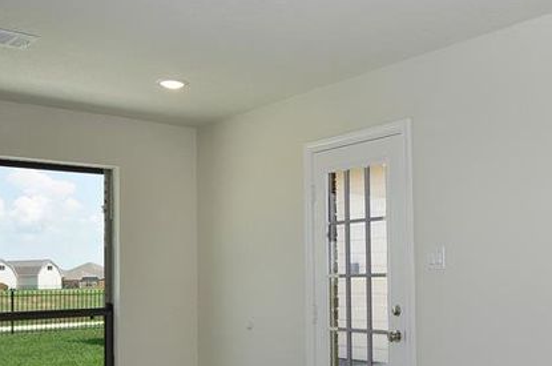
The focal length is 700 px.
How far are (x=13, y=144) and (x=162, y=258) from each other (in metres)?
1.33

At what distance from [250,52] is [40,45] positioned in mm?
1062

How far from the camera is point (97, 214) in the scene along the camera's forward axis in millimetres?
5495

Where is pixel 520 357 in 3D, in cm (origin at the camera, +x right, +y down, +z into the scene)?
(117, 83, 316)

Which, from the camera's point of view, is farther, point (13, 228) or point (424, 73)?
point (13, 228)

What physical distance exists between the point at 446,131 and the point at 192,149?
2709 millimetres

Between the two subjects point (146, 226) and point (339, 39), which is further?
point (146, 226)

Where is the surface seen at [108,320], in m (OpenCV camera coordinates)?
(-1.23, 1.03, 5.41)

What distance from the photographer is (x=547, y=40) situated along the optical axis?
3193 millimetres

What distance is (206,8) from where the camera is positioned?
3.29 metres

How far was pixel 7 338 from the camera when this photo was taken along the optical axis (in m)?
5.03

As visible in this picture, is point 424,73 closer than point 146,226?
Yes

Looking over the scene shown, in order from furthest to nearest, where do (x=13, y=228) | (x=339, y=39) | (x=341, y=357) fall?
(x=13, y=228) > (x=341, y=357) > (x=339, y=39)

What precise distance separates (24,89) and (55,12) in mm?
1522

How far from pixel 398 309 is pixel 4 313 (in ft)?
9.08

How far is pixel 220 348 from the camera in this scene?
5.45 meters

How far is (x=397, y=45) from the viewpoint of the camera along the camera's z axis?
3726 millimetres

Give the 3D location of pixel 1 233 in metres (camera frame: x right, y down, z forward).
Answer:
(-1.83, 0.36, 5.07)

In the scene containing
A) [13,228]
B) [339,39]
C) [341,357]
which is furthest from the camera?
[13,228]

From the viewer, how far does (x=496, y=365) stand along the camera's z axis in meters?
3.27

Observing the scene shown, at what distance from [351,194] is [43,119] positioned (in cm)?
232

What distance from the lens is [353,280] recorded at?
4.26 m

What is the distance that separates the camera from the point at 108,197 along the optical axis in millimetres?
5541
